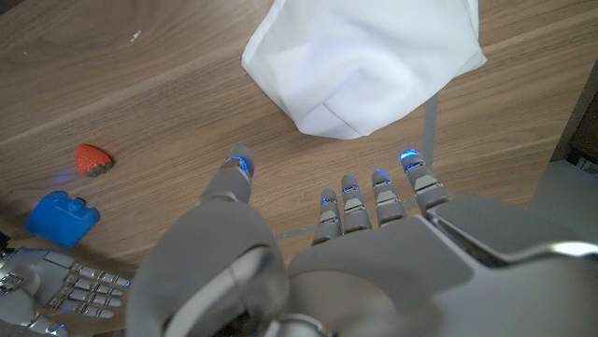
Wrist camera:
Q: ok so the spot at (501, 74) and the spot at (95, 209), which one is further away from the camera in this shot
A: The spot at (95, 209)
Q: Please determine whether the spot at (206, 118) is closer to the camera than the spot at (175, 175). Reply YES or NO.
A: YES
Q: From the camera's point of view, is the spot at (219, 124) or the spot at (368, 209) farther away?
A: The spot at (368, 209)
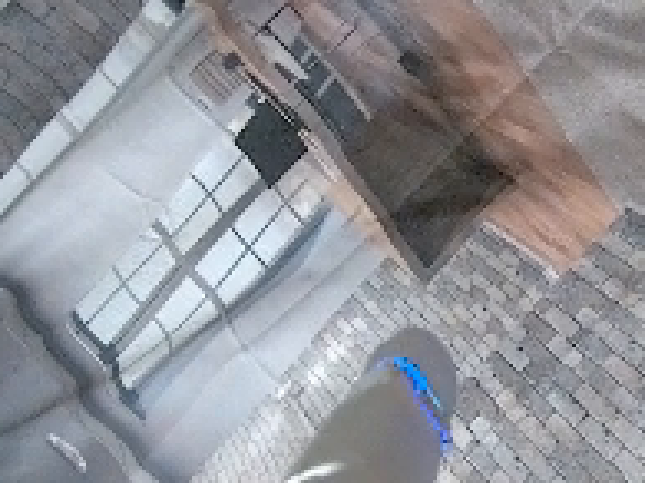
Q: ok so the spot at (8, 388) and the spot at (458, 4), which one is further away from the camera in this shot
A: The spot at (8, 388)
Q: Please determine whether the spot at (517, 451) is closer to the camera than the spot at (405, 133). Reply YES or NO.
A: YES
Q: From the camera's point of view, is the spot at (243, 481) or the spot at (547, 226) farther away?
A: The spot at (243, 481)
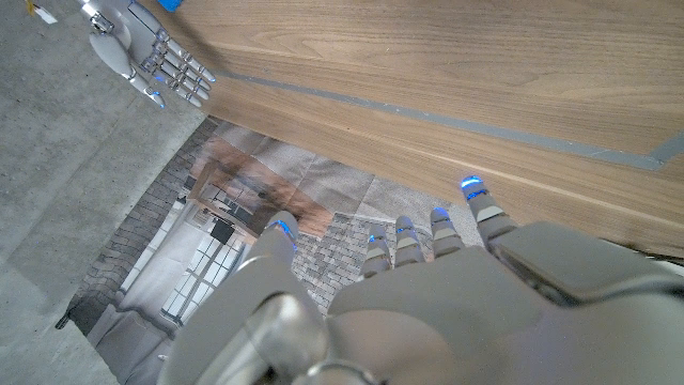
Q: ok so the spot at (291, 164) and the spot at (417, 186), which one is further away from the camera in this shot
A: The spot at (291, 164)
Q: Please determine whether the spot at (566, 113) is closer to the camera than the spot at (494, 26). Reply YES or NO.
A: NO
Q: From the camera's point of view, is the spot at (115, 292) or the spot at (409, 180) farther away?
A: The spot at (115, 292)
